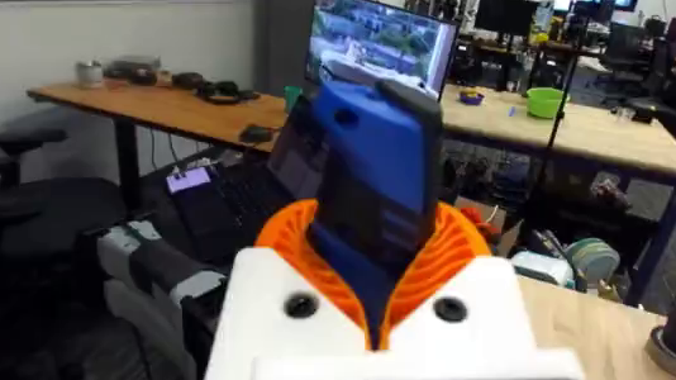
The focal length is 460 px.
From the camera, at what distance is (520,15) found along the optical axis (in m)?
4.933

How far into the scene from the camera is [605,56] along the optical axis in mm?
5871

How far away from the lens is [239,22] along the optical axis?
3.140 m

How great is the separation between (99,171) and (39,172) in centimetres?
31.7

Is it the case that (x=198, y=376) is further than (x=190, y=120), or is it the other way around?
(x=190, y=120)

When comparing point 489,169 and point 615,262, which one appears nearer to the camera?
point 615,262

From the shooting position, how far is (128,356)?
1.680 m

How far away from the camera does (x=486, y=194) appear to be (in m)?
2.823

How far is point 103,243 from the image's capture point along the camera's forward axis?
56.7 centimetres

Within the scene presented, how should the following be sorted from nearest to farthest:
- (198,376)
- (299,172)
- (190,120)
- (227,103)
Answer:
(198,376), (299,172), (190,120), (227,103)

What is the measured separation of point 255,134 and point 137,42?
1.164 m

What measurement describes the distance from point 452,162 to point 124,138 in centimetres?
197.0

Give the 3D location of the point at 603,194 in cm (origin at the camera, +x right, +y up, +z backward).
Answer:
(150.3, -2.5, -255.7)

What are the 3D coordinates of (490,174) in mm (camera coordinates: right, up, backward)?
(1009, 105, -3018)

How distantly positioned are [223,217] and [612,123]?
7.831 ft

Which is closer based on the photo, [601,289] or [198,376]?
[198,376]

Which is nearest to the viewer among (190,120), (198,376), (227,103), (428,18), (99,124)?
(198,376)

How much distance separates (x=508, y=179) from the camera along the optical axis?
2.950 meters

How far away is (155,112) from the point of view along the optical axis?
6.049ft

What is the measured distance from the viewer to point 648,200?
3.356 meters

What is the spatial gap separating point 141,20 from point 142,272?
2.254 meters

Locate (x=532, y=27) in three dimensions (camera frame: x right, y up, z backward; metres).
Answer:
(2.186, 1.834, -5.059)

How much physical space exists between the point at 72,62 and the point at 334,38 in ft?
4.151
